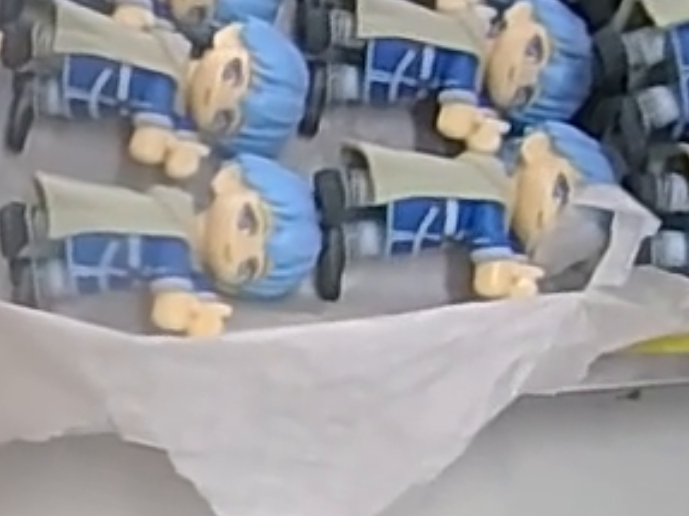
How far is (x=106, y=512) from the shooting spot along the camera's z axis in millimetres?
263

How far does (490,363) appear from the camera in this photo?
0.236 meters

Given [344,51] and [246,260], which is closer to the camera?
[246,260]

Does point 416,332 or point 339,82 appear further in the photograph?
point 339,82

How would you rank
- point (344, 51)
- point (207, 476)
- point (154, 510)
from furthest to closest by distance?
1. point (344, 51)
2. point (154, 510)
3. point (207, 476)

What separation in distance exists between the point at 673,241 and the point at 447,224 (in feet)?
0.151

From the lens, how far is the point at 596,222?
0.278 m

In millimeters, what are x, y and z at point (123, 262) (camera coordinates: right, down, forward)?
(-43, 1, 270)

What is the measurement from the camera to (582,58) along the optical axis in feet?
0.981

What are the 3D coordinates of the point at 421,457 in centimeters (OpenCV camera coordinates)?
(1.2, 3.3, 23.0)

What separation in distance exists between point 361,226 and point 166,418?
76mm

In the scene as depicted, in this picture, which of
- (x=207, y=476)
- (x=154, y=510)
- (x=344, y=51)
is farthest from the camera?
(x=344, y=51)

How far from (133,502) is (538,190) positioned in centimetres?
10.1

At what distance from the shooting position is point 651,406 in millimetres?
289

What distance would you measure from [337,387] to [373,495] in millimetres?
18

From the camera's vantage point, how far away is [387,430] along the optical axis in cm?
23.1

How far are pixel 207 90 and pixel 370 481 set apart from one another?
9.8 centimetres

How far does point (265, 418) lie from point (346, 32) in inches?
4.09

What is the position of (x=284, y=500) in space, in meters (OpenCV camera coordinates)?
(-0.010, 0.039, 0.224)

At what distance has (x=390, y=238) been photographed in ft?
0.929

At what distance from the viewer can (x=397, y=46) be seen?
0.296m

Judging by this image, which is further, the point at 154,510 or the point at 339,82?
the point at 339,82

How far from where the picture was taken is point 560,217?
0.916 ft
